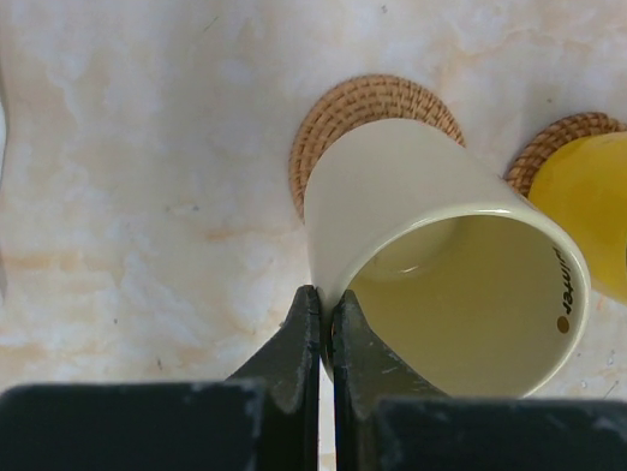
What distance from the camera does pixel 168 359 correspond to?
0.876 feet

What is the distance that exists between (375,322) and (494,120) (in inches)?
5.85

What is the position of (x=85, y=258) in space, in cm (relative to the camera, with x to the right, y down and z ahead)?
(-12.0, 1.2, 25.0)

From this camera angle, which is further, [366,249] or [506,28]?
[506,28]

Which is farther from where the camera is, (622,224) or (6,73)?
(6,73)

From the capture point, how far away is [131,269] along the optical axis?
0.26 metres

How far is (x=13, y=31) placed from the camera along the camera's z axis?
22.6 cm

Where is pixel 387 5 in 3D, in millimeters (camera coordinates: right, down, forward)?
(39, -120, 244)

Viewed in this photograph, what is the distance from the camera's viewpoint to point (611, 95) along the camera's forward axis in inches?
10.60

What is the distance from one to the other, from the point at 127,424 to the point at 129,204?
232mm

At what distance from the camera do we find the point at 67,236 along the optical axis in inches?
9.72

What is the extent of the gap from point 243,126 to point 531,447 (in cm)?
23.4

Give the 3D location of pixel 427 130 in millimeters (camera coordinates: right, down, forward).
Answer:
(49, -45, 201)

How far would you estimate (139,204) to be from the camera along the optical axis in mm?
249

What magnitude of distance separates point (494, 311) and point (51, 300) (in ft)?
0.73

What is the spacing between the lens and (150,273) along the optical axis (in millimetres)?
256

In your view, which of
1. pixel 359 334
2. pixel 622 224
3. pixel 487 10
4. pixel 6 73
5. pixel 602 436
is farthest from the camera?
pixel 487 10

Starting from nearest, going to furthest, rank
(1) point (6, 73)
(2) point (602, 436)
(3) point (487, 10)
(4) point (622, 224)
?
(2) point (602, 436) → (4) point (622, 224) → (1) point (6, 73) → (3) point (487, 10)

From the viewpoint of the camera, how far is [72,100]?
23.5cm

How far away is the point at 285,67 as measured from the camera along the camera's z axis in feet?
0.80

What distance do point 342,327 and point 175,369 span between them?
0.19 metres

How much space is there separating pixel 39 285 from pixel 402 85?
0.22 m

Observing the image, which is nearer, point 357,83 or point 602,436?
point 602,436
